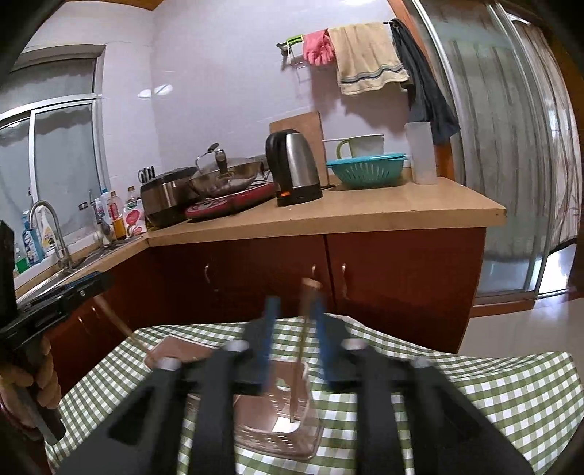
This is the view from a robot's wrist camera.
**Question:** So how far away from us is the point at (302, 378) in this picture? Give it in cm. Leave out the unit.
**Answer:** 16.8

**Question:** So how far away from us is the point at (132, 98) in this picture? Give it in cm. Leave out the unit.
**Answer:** 103.2

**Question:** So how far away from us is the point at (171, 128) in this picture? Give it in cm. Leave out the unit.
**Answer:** 121.0

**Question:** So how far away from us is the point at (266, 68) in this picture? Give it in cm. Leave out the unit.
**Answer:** 86.3

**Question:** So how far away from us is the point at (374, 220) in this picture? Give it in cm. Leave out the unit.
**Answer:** 42.0

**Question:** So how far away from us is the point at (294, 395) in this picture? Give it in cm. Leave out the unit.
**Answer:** 17.1

